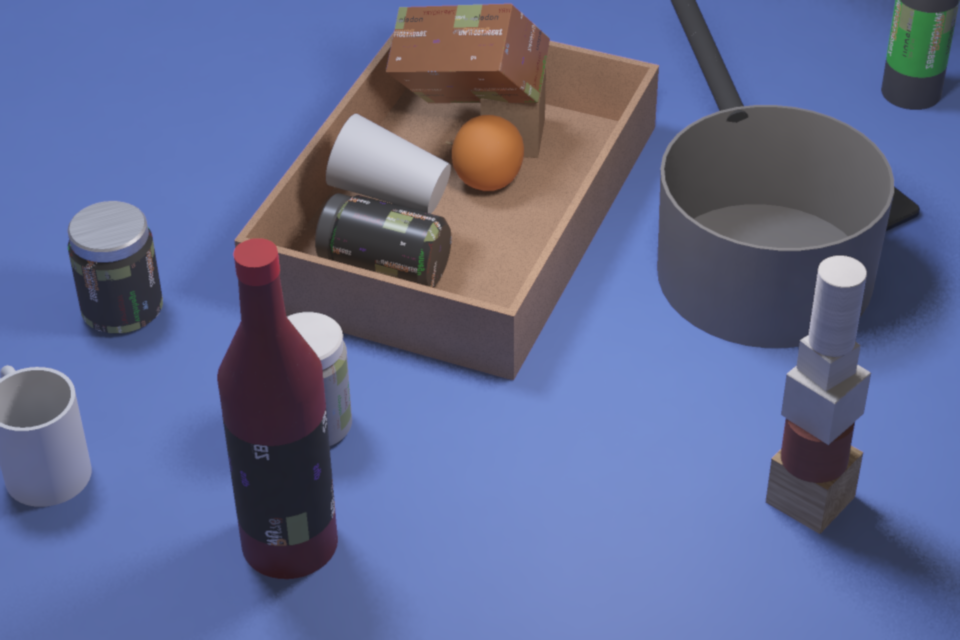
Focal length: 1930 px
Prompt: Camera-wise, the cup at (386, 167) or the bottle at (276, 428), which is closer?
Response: The bottle

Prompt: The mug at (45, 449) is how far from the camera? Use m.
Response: About 1.50 m

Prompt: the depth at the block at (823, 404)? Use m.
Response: About 1.43 m

